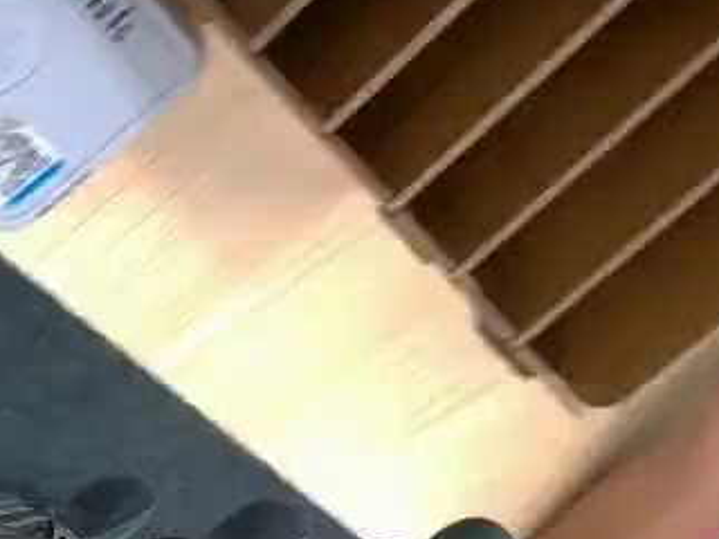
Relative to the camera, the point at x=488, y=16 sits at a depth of 0.259 m.
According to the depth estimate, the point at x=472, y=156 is 0.270 m from the camera.
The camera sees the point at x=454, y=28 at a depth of 0.264 m.
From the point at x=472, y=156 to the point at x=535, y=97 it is 0.022 m.
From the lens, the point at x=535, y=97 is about 0.267 m away.
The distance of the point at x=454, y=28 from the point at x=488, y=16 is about 0.010 m.
